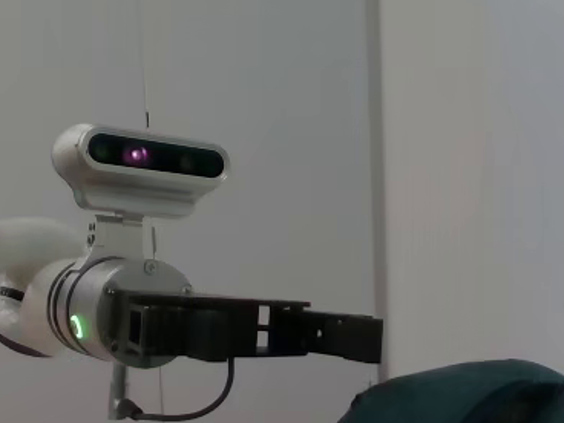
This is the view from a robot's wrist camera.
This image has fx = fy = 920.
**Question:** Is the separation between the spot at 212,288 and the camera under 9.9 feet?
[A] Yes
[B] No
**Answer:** A

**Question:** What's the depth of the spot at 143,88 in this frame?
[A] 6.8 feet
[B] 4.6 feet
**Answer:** B

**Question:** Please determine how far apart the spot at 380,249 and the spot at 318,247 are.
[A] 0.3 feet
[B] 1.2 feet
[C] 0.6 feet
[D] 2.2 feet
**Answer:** A

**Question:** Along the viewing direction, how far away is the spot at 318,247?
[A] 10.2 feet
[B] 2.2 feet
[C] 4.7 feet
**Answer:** C

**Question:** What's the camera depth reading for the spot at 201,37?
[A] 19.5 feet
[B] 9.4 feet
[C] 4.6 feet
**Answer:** C

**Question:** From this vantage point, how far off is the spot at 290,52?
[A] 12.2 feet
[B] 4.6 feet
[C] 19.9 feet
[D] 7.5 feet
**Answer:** B

